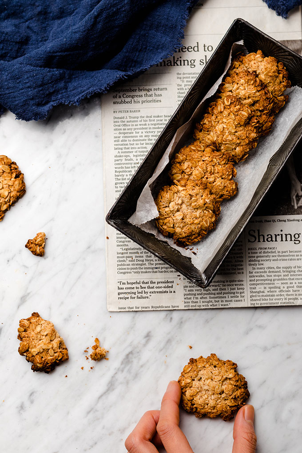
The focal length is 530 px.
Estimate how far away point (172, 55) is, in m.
0.40
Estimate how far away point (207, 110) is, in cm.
38.6
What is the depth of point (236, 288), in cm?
41.0
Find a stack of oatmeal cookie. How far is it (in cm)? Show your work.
Pixel: (221, 146)
Edges: (169, 236), (272, 57)
Size in pixels = sqrt((272 - 169)^2 + (236 - 57)^2) = 207 px
Actual size: about 14.7 cm
Distance from the camera = focal length * actual size / size in pixels = 530 * 14.7 / 207 = 37.6 cm
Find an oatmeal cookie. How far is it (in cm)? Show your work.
Pixel: (212, 388)
Edges: (181, 375), (245, 401)
Size in pixels = sqrt((245 - 181)^2 + (401 - 375)^2) = 69 px
Actual size: about 5.2 cm
Distance from the camera = focal length * actual size / size in pixels = 530 * 5.2 / 69 = 39.9 cm
